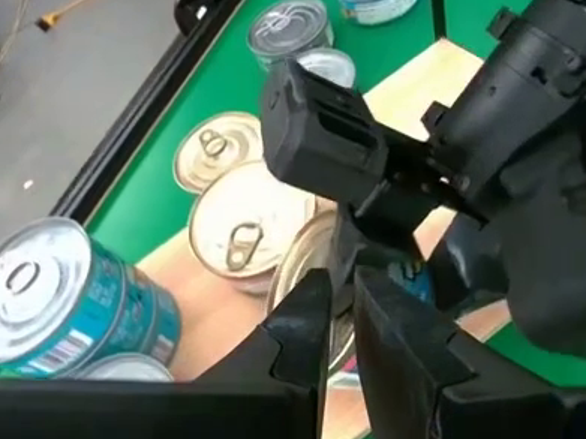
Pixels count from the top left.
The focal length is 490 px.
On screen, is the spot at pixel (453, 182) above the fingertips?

yes

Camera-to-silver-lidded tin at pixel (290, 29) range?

about 19.6 inches

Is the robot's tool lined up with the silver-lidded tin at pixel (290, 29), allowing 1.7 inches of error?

no

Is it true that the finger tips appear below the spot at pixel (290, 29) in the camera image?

yes

